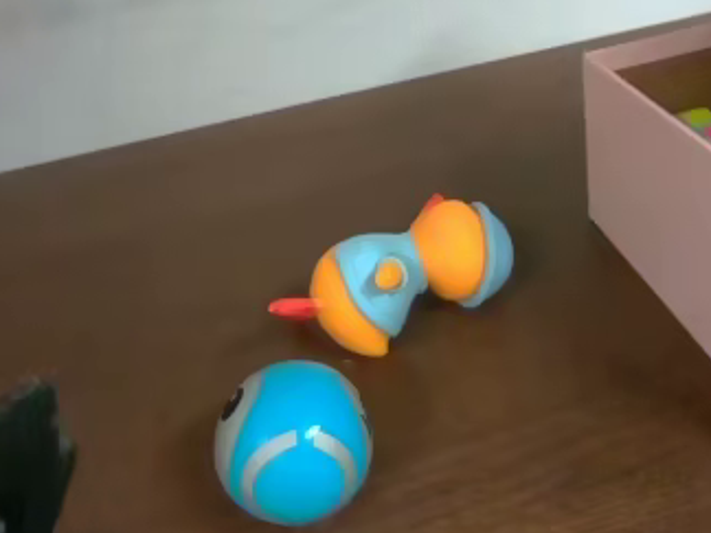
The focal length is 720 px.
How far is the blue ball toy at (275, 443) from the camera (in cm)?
26.4
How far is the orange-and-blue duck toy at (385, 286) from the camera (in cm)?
35.1
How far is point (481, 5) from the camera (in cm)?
61.9
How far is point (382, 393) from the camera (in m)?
0.328
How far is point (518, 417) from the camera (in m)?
0.305
